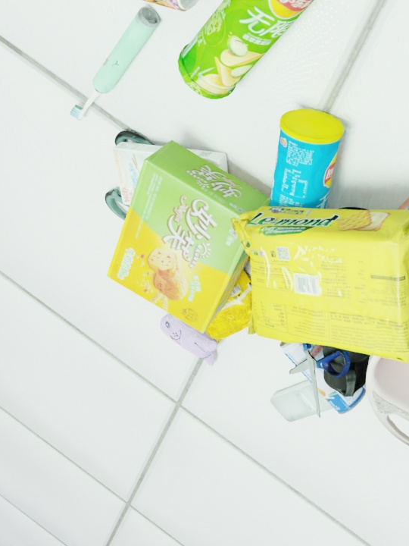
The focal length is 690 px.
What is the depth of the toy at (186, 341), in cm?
111.7
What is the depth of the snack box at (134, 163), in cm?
92.2
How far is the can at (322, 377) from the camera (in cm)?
99.5
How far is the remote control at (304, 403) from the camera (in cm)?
108.0
